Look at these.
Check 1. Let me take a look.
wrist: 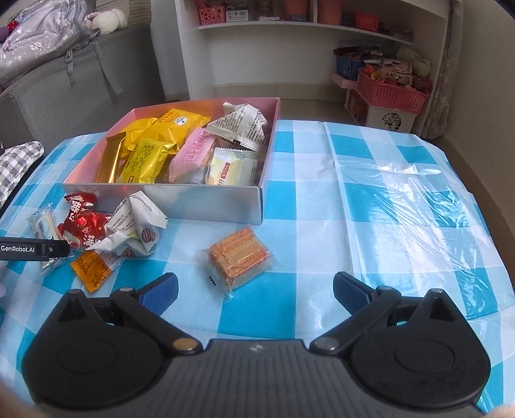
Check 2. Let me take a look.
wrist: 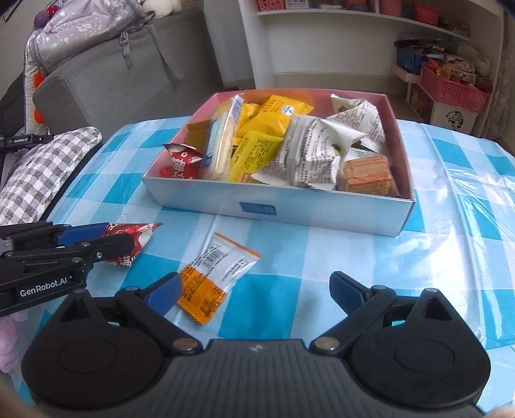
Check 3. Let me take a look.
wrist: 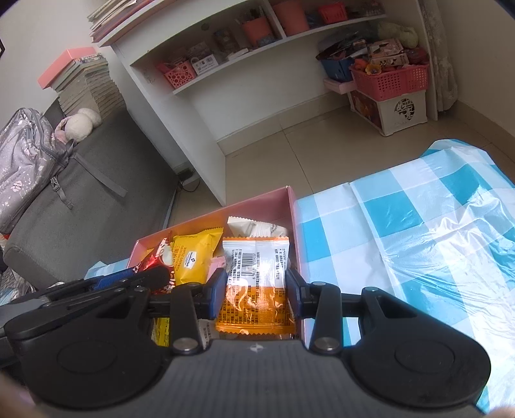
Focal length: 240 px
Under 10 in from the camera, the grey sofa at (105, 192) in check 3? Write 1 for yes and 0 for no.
0

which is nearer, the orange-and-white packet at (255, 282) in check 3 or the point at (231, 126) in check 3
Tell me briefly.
It's the orange-and-white packet at (255, 282) in check 3.

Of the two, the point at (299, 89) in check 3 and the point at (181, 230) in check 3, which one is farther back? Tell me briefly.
I think the point at (299, 89) in check 3.

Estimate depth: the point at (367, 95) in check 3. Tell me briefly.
It's about 30.3 in away.

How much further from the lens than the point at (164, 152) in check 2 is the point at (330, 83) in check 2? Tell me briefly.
My estimate is 31.3 in.

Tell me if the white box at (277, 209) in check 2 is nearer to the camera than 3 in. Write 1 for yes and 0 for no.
0

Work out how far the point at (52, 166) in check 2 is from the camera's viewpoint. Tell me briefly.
I'd say 12.2 in.

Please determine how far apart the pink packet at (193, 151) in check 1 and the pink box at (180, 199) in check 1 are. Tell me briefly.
They're about 3.0 in apart.

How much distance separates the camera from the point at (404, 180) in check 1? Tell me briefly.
Maybe 10.3 in.

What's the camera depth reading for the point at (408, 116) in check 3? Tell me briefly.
About 29.5 in.

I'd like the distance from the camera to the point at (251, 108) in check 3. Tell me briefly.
Depth: 43.0 in.

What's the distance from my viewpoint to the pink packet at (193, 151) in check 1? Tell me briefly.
10.2 in, roughly.

